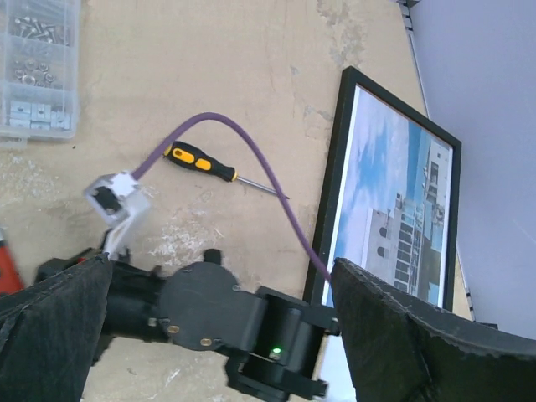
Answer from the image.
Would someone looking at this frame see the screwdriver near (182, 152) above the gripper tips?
Yes.
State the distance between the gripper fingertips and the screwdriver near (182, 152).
320 millimetres.
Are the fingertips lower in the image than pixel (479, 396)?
No.
